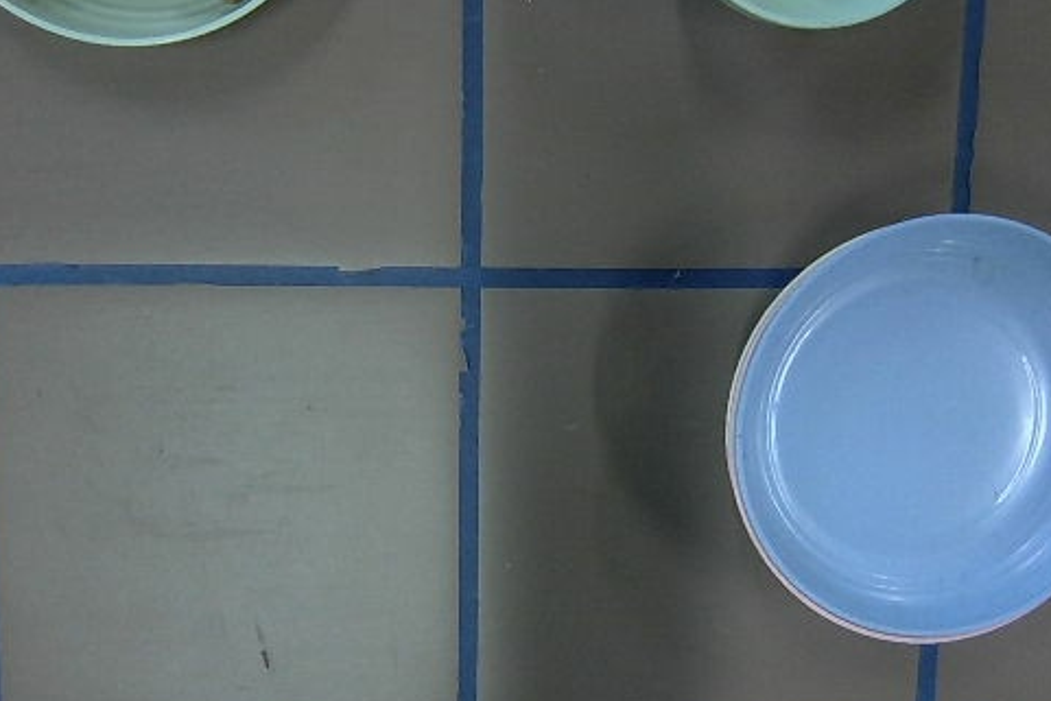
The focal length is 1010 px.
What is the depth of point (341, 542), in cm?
51.2
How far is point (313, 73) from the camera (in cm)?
48.3
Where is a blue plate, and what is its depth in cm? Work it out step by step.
Position in the image: (936, 418)
Endpoints: (847, 243), (1030, 608)
Span in pixels = √((1030 − 847)² + (608 − 243)²) = 408 px
Real span ≈ 20.2 cm
Distance from the camera = focal length × real span / span in pixels = 1010 × 20.2 / 408 = 50.0 cm
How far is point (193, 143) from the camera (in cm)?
48.5
